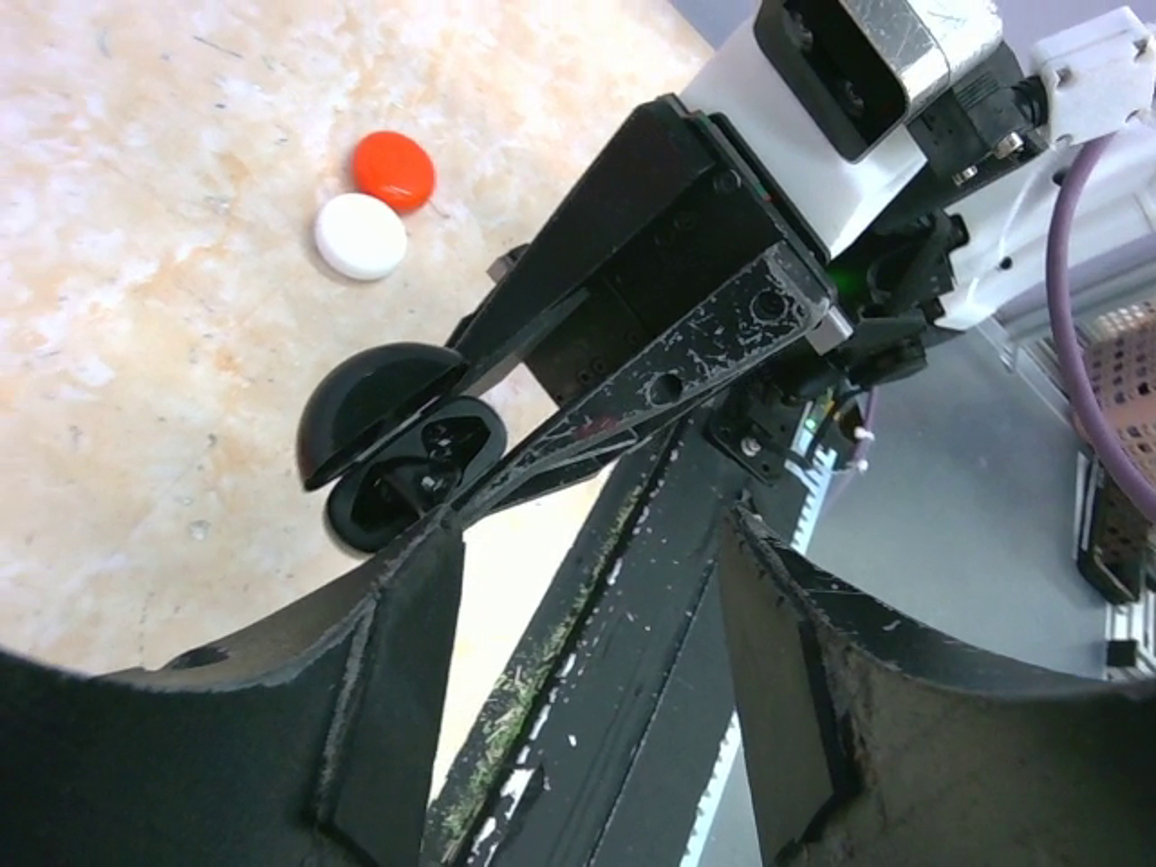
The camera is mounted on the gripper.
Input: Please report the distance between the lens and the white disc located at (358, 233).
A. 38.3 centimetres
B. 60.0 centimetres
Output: A. 38.3 centimetres
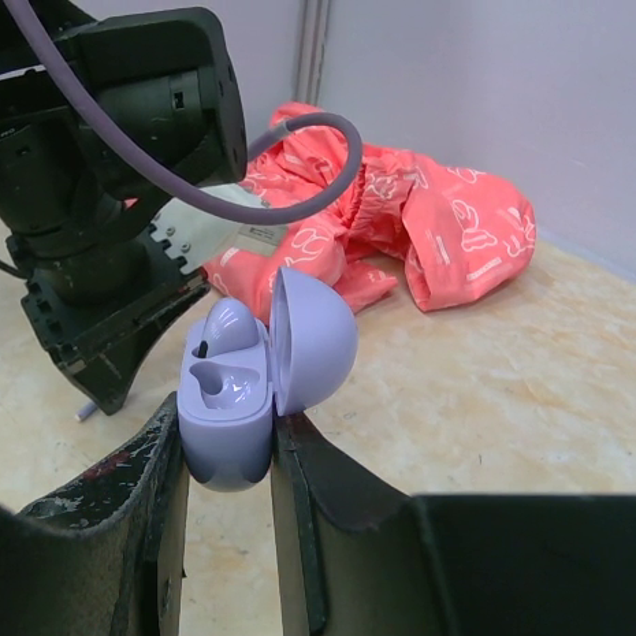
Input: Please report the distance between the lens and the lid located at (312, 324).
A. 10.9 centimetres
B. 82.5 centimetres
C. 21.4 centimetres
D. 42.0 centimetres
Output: A. 10.9 centimetres
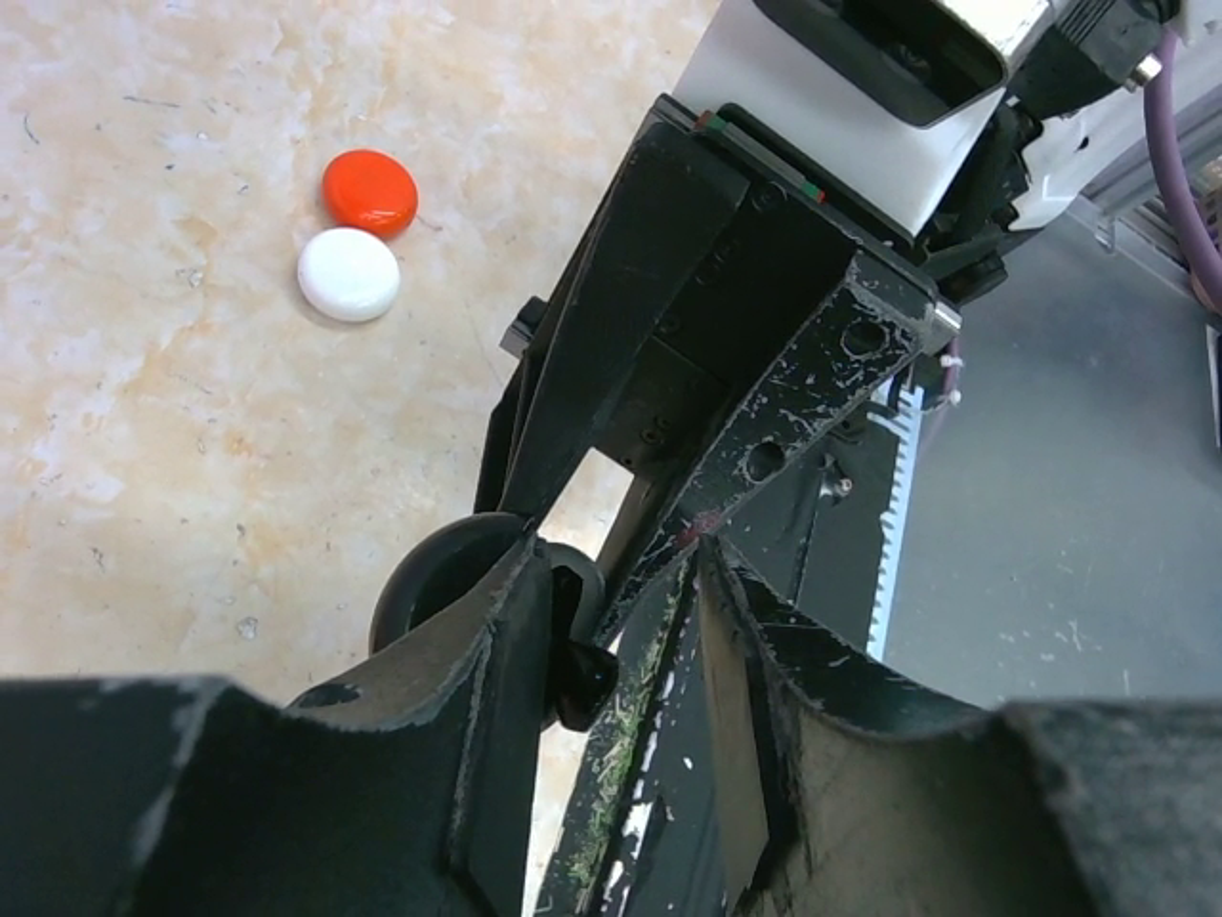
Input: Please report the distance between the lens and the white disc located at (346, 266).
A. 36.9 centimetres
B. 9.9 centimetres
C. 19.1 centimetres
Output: A. 36.9 centimetres
